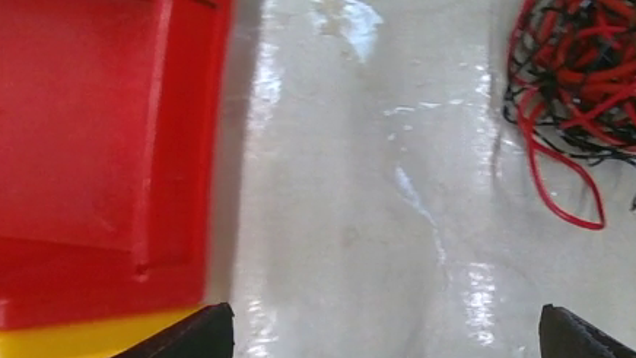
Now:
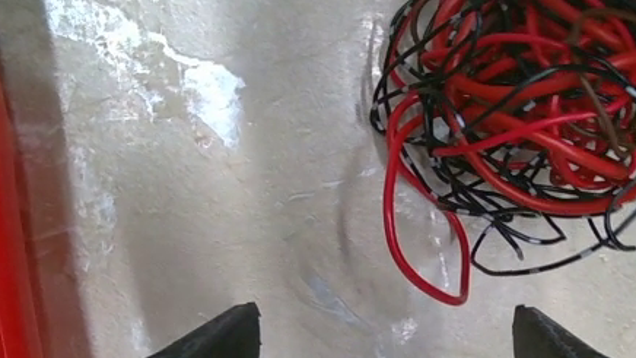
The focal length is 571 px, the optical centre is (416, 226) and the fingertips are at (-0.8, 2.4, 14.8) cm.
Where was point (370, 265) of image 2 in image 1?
[446, 172]
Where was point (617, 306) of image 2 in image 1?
out of view
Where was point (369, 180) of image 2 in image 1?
[457, 107]
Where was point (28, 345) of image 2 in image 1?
[210, 169]
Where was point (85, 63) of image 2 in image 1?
out of view
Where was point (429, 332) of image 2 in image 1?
[482, 238]
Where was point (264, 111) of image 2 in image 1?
[391, 43]
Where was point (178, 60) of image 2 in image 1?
out of view
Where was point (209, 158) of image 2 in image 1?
[347, 68]
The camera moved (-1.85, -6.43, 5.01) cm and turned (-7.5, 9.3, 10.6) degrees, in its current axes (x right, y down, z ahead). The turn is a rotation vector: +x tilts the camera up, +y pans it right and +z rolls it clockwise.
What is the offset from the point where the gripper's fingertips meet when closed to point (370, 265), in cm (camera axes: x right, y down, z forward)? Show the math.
Same point in image 1: (446, 172)
Lens distortion: small
With the camera's turn undone = (446, 172) rotated by (7.5, -9.3, -10.6) degrees = (335, 99)
Shift in y = 99 − 265 = -166 px
Pixels from centre = 99 − 226 = -127 px
Depth = (focal length × move down − pixels from centre × move ahead) / shift = (571 × (-6.43) − (-127) × 5.01) / (-166) = (-3671.53 − (-636.27)) / (-166) = -3035.26 / (-166) = 18.3 cm
Right of the camera = (x − centre x) × depth / focal length = (370 − 416) × 18.3 / 571 = -1.5 cm
Down from the camera = (y − centre y) × depth / focal length = (265 − 226) × 18.3 / 571 = 1.2 cm
From the fingertips = (right, down, depth) − fingertips = (-1.5, 1.2, 18.3) − (-0.8, 2.4, 14.8) = (-0.7, -1.2, 3.5) cm
If I closed now, would that point be between the fingertips? no
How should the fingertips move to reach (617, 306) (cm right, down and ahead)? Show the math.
Same point in image 1: out of view, so can't triangulate
Depth ≈ 21.4 cm
Right of the camera = (x − centre x) × depth / focal length = (617 − 416) × 21.4 / 571 = 7.5 cm
Down from the camera = (y − centre y) × depth / focal length = (306 − 226) × 21.4 / 571 = 3.0 cm
From the fingertips = (right, down, depth) − fingertips = (7.5, 3.0, 21.4) − (-0.8, 2.4, 14.8) = (8.3, 0.6, 6.6) cm
If I closed now, would that point be between the fingertips? no
